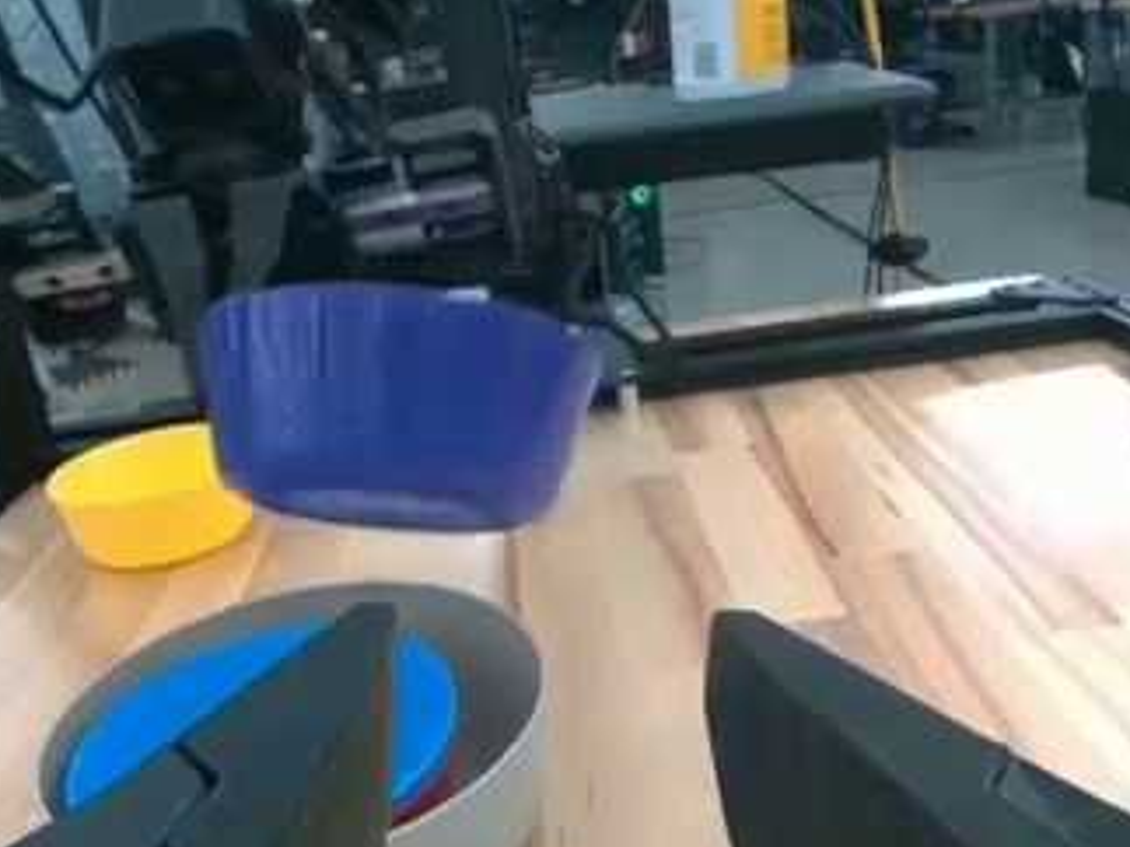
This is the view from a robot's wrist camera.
On a centred gripper, which side is a bumper pad against the yellow bowl located at (152, 502) least needed, left or right?
right
Which side of the dark blue bowl located at (393, 393) would you tap to send it toward the middle of the picture, right or left?
left
Between saying the dark blue bowl located at (393, 393) is on the photo's right and saying it is on the photo's left, which is accurate, the second or the first?
the second
